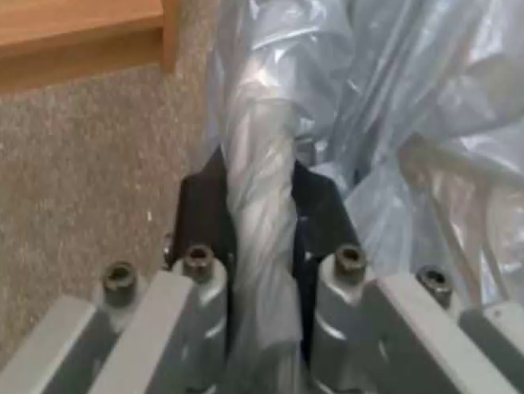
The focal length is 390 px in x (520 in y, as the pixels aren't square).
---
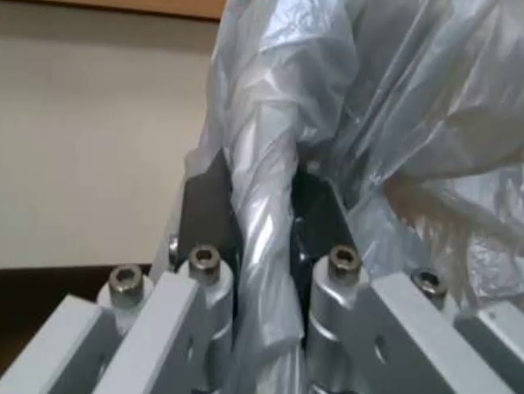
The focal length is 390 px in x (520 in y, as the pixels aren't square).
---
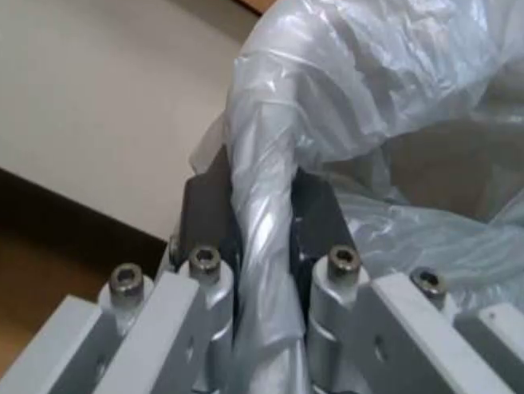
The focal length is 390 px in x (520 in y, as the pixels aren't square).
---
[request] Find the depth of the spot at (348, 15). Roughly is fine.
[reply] Approximately 5 inches.
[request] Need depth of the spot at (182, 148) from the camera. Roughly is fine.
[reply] Approximately 10 inches.
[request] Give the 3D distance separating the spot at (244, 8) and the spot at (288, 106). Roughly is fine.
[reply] Approximately 4 inches.
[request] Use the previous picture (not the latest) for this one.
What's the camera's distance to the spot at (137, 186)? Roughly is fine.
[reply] Approximately 11 inches.
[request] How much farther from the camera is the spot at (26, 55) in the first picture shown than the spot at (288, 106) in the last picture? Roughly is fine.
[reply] 7 inches.
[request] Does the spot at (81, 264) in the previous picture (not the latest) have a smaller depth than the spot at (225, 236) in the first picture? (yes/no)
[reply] No.
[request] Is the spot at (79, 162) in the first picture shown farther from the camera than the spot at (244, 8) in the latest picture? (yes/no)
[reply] Yes.
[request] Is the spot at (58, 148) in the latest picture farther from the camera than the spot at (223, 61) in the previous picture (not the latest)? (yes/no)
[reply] Yes.
